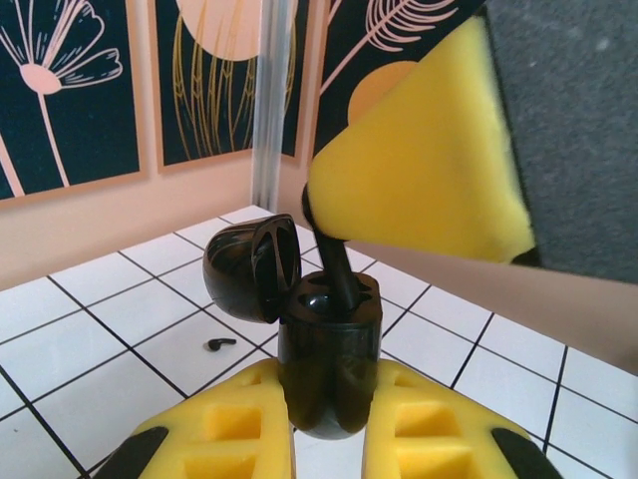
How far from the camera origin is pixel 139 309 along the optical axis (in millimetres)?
491

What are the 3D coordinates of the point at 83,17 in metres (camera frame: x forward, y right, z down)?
(0.469, -0.281, -0.270)

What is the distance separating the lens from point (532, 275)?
600 mm

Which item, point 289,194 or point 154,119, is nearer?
point 154,119

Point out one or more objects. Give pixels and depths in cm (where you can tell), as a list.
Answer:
- smeared tan band (518, 289)
- glossy black charging case (329, 370): 7.7 cm

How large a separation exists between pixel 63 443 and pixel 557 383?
52.4 cm

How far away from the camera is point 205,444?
0.060 metres

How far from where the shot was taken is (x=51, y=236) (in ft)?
1.732

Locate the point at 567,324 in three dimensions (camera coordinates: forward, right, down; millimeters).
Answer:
(592, 380, 126)

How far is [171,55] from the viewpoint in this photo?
1.902ft

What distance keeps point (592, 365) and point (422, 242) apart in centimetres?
57.9

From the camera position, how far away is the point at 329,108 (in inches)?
28.09

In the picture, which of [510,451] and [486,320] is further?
[486,320]

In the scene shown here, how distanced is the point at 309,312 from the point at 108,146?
0.573 metres

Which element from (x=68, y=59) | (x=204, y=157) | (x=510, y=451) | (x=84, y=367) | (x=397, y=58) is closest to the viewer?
(x=510, y=451)

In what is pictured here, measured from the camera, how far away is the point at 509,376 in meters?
0.469

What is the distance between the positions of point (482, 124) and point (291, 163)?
30.13 inches

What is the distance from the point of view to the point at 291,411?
8.2 cm
